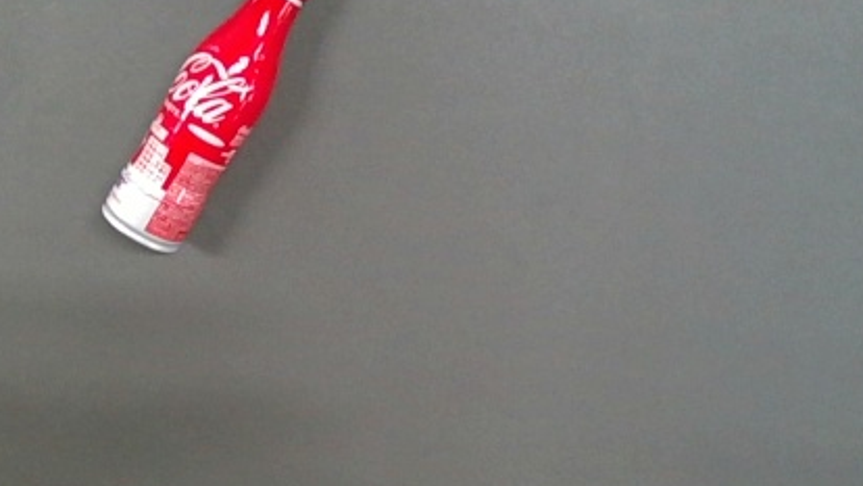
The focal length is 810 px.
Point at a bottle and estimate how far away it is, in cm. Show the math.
Location: (219, 92)
Endpoints: (178, 76), (256, 120)
Span in the image = √((256 − 178)² + (120 − 76)²) = 90 px
Actual span ≈ 5.0 cm
Depth = focal length × actual span ÷ span in the image = 810 × 5.0 ÷ 90 = 45.0 cm
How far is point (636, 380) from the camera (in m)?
0.53
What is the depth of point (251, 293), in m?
0.53
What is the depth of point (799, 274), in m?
0.51
